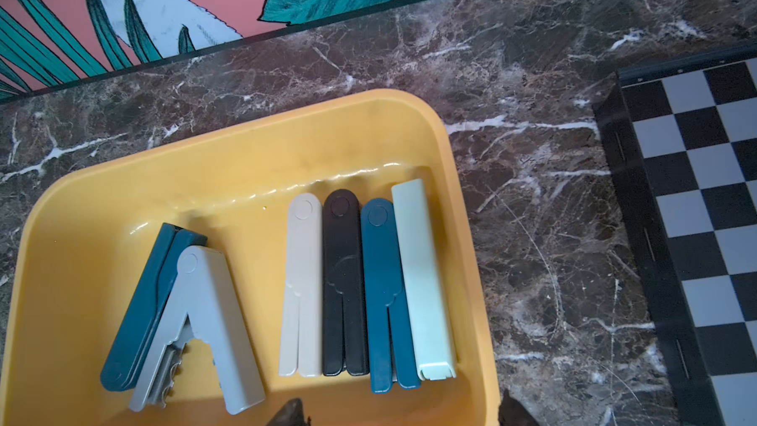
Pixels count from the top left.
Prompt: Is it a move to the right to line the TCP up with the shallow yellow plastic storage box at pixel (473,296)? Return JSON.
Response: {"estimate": true}

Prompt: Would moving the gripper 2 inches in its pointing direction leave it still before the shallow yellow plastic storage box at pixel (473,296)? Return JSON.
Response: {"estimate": true}

